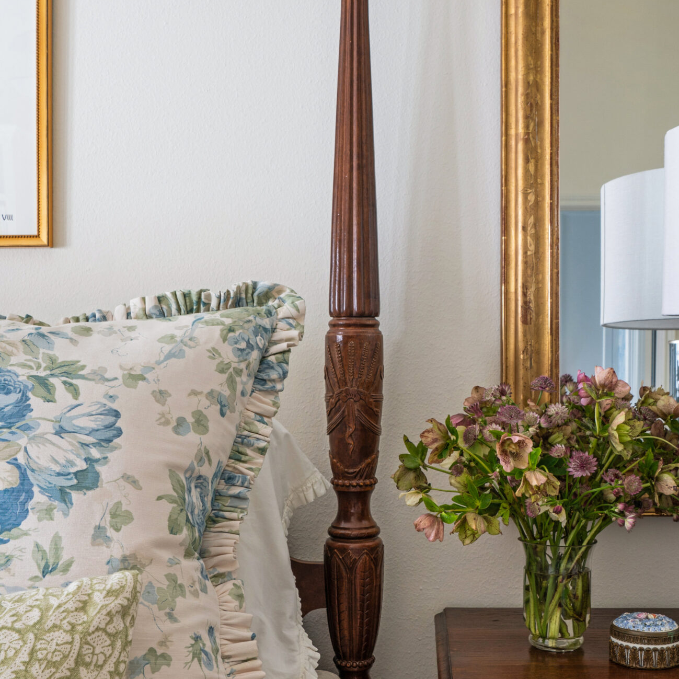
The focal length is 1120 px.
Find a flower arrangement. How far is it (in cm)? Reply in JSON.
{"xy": [559, 478], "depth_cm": 123.7}
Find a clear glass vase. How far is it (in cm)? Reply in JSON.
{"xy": [555, 596], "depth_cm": 126.3}
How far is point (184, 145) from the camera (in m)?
1.526
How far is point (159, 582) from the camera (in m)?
1.083
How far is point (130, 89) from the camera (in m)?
1.527
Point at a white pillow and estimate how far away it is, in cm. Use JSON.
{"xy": [275, 565], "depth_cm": 133.0}
